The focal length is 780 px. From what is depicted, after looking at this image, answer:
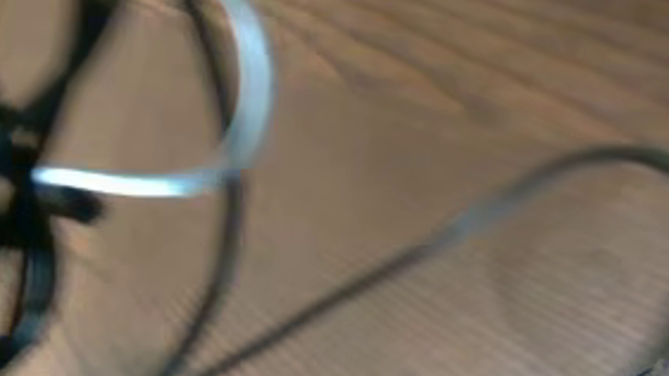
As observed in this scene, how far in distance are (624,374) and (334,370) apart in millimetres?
143

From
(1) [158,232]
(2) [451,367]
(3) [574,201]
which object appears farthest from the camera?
(1) [158,232]

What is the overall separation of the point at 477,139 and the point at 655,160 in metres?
0.079

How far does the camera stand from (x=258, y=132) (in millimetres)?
449

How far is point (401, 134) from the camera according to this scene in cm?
36.5

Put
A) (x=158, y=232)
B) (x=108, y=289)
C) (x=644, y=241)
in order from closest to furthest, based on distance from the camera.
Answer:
1. (x=644, y=241)
2. (x=158, y=232)
3. (x=108, y=289)

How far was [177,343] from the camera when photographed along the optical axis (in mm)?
467

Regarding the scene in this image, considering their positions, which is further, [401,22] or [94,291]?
[94,291]

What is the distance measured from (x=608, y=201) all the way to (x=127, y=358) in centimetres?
34.3

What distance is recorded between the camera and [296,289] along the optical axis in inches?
15.65

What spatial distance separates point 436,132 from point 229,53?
0.608 feet

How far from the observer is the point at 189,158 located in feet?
1.634

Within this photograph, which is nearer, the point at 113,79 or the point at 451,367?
the point at 451,367

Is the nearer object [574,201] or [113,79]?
[574,201]

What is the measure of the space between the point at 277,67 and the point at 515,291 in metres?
0.208

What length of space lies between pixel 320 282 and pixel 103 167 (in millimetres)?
270

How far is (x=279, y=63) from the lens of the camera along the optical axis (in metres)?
0.446

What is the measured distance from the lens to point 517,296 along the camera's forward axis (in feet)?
0.992

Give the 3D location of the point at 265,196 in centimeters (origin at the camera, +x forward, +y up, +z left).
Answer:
(43.1, -0.5, 3.9)

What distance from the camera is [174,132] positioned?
51.8cm

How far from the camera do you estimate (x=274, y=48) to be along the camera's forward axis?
0.453 metres

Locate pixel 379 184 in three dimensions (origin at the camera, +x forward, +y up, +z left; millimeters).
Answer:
(369, 1, -21)

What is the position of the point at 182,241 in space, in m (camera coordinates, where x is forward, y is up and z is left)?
(0.484, -0.034, 0.096)
